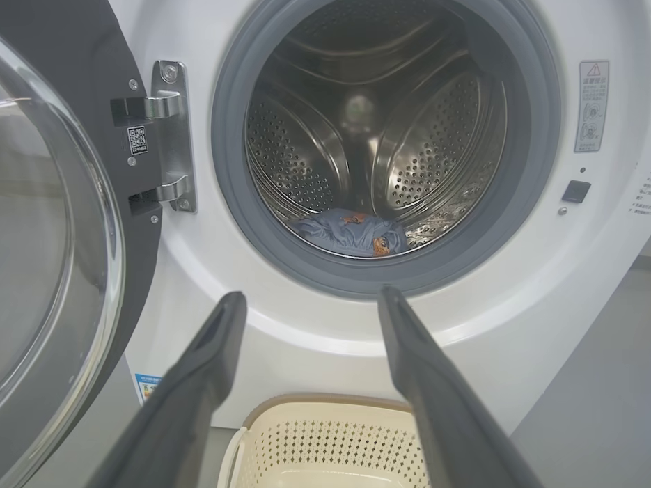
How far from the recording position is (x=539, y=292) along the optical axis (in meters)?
0.397

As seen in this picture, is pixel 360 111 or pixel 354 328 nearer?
pixel 354 328

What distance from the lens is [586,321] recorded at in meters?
0.414

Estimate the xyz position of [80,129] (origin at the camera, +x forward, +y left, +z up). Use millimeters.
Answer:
(148, 110, 51)

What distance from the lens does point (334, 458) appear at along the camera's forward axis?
0.520m

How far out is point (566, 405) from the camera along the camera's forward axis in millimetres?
675

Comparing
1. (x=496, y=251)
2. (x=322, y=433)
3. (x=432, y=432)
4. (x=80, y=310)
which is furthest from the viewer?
(x=322, y=433)

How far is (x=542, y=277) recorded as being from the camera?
395 millimetres

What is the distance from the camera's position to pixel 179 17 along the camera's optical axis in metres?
0.271

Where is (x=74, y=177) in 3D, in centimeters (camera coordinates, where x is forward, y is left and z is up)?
(17.4, 13.3, 3.5)

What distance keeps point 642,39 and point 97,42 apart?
0.417 meters

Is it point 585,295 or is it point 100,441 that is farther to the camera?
point 100,441

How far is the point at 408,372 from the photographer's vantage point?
79 millimetres

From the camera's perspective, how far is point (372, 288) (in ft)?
1.375

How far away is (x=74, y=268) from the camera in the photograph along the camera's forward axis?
223mm

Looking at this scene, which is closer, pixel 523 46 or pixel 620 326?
pixel 523 46

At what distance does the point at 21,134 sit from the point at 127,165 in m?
0.100

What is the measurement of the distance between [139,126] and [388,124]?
1.578 feet

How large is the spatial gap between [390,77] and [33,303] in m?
0.586

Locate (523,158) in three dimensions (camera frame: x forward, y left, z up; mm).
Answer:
(341, -199, 86)

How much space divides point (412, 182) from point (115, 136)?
57.6 centimetres

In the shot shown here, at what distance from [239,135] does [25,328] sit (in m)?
0.227

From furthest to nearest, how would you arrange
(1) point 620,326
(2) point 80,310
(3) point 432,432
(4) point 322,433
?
1. (1) point 620,326
2. (4) point 322,433
3. (2) point 80,310
4. (3) point 432,432
